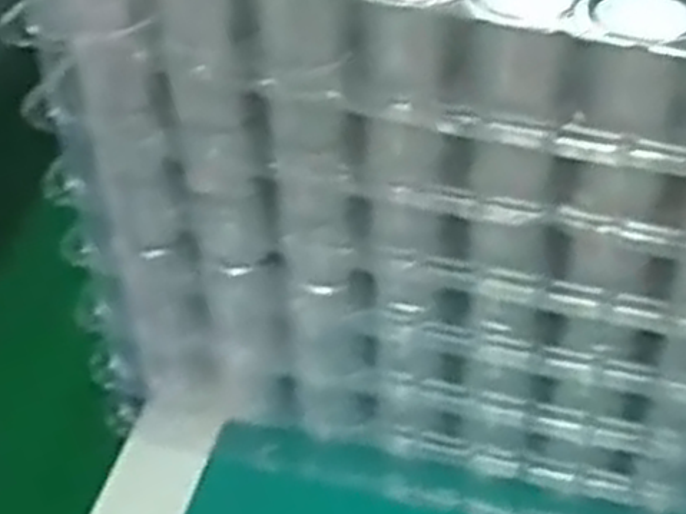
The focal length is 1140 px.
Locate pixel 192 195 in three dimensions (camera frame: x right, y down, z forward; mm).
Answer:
(-60, -25, 469)

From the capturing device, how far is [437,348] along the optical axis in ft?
1.546

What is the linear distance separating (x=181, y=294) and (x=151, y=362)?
5.2cm

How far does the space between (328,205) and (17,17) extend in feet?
0.436

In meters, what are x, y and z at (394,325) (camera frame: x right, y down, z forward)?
(0.022, 0.028, 0.475)

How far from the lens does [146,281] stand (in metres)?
0.512

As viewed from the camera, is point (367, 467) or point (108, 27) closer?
point (108, 27)

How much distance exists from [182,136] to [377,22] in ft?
0.349

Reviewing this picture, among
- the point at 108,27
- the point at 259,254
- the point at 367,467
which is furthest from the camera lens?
the point at 367,467

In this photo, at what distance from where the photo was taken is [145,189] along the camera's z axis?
47.6cm

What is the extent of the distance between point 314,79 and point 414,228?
0.072 m

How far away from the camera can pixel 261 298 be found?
0.497 metres

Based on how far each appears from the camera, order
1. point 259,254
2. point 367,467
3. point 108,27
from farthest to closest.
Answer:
point 367,467, point 259,254, point 108,27

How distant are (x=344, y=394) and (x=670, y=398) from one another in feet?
0.485

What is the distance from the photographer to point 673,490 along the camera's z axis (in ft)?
1.579

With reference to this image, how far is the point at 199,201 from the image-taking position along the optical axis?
0.465 meters

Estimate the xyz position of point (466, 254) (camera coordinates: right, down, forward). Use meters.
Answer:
(0.048, -0.001, 0.436)

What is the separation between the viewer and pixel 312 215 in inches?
17.69

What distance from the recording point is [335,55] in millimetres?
394

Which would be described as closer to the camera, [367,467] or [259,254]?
[259,254]

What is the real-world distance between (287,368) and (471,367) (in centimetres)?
8.9

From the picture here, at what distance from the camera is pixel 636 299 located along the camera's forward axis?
0.413 metres
